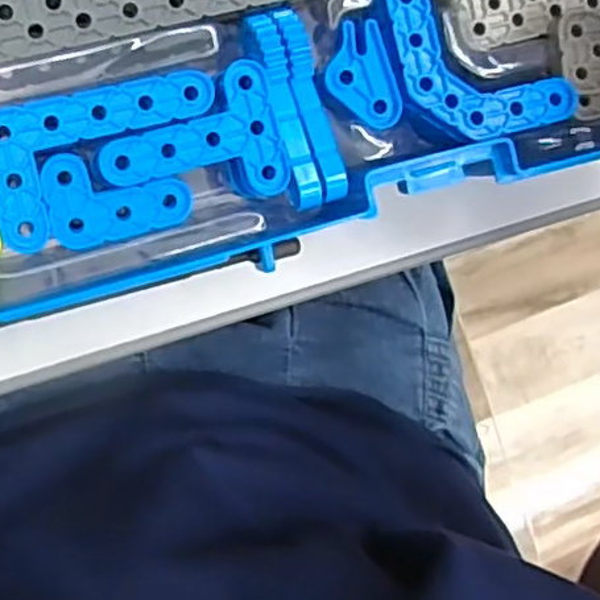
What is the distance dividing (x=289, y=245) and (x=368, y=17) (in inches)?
2.85

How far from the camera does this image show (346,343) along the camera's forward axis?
0.438 metres

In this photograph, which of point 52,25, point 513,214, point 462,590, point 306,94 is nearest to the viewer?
point 52,25

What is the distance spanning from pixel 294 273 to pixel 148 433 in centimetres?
10.1

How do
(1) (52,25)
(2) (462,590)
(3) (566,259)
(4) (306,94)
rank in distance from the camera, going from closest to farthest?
(1) (52,25), (4) (306,94), (2) (462,590), (3) (566,259)

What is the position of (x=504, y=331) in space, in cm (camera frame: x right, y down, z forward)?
(24.8, 3.5, 101.3)

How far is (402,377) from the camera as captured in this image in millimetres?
454

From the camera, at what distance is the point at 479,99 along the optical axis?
225 mm

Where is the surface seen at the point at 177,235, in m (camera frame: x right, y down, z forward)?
(-0.033, -0.017, 0.209)

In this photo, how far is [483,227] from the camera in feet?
1.003

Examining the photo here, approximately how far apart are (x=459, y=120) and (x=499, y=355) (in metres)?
0.821

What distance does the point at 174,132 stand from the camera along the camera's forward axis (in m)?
0.204

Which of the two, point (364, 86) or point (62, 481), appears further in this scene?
point (62, 481)

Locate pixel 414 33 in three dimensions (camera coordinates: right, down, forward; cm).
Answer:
(3.2, -7.5, 21.8)

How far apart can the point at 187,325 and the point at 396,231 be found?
3.31 inches

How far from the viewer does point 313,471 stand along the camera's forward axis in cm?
35.3

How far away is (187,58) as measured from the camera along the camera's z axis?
0.661 ft

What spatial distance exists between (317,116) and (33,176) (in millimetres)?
79

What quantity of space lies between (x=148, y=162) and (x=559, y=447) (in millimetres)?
927

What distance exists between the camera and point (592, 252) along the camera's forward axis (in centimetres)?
102.6

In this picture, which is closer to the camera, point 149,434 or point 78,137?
point 78,137

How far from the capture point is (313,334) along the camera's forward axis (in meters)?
0.434

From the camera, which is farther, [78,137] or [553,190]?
[553,190]
